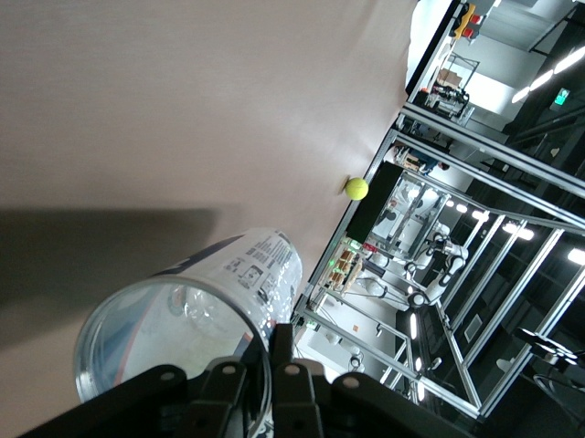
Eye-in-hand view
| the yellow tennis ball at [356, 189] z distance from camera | 107 cm |
